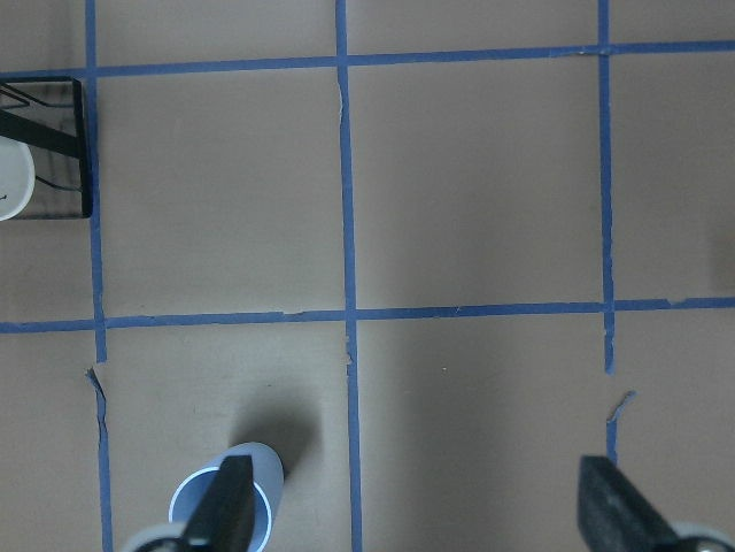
the point at 481,257 distance from viewpoint ... 50 cm
the point at 718,467 distance from viewpoint ... 49 cm
the point at 111,286 distance from viewpoint ... 51 cm
the point at 556,501 distance from viewpoint ... 50 cm
the point at 516,386 distance from viewpoint ... 50 cm
the point at 543,450 distance from viewpoint ... 50 cm
measured depth of the point at 386,526 ... 50 cm
3D distance between the point at 516,386 and the point at 111,286 ... 40 cm
